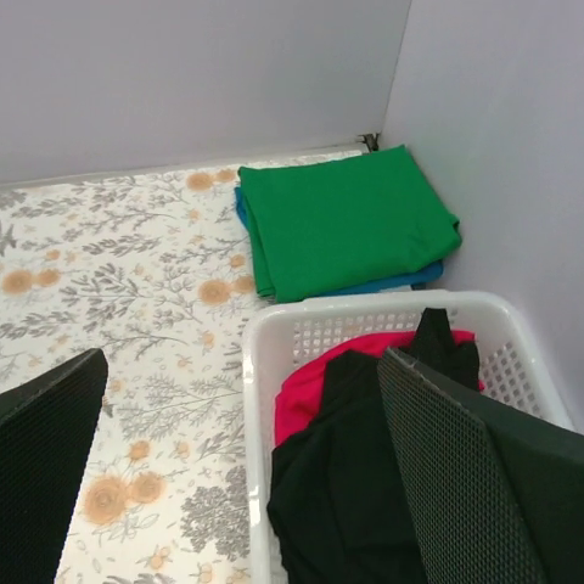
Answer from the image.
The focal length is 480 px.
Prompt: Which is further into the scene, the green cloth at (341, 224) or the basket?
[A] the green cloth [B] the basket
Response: A

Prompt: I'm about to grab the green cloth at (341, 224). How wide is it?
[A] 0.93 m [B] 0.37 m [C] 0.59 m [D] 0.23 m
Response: D

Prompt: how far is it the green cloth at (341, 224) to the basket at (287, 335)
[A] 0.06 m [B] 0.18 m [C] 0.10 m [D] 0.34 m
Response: B

